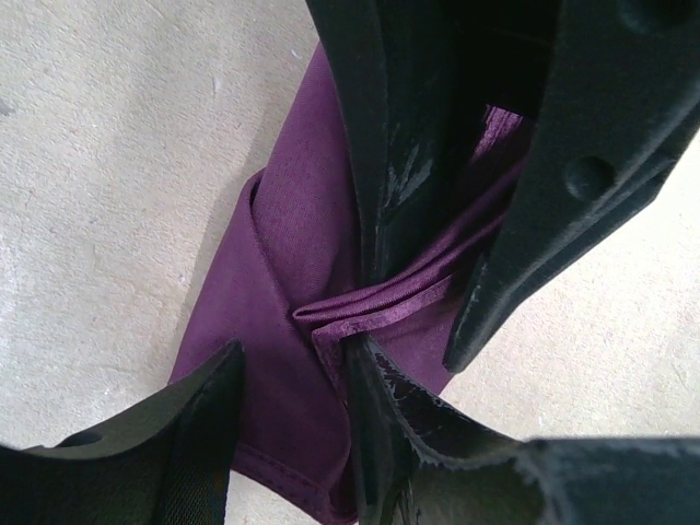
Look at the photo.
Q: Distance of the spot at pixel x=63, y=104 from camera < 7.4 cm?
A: no
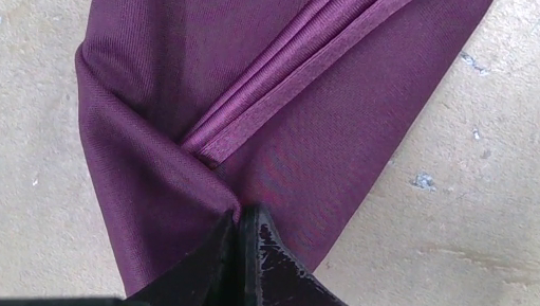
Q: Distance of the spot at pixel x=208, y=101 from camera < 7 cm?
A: no
